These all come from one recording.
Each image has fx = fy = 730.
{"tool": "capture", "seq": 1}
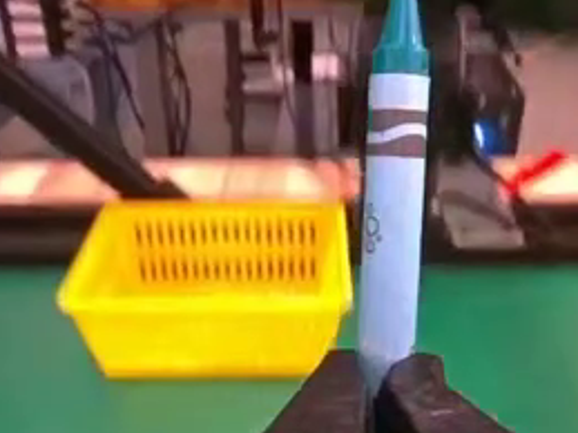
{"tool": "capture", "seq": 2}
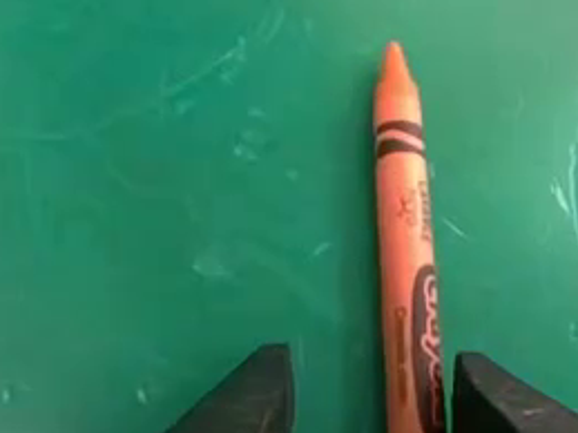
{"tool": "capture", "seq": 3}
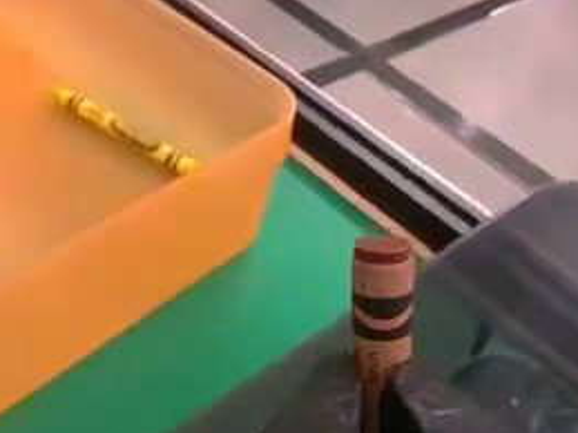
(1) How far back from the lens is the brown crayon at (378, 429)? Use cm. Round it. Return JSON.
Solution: {"result_cm": 10}
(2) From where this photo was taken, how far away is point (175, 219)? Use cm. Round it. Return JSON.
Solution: {"result_cm": 25}
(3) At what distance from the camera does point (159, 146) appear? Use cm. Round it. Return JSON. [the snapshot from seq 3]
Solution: {"result_cm": 33}
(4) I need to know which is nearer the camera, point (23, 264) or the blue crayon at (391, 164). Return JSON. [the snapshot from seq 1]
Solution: {"result": "blue crayon at (391, 164)"}
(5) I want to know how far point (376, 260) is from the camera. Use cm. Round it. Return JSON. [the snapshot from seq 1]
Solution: {"result_cm": 10}
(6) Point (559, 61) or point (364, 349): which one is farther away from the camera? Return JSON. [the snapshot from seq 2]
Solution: {"result": "point (559, 61)"}
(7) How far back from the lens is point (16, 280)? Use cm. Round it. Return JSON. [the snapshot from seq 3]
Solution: {"result_cm": 21}
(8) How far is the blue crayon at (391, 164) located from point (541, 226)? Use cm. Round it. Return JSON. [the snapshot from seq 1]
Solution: {"result_cm": 45}
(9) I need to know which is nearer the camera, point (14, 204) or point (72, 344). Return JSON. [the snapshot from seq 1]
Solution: {"result": "point (72, 344)"}
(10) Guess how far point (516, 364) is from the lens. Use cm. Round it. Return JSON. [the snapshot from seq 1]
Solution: {"result_cm": 41}
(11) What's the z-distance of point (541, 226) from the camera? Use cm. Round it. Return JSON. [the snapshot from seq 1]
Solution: {"result_cm": 51}
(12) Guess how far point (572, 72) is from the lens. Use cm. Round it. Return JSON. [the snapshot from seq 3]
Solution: {"result_cm": 203}
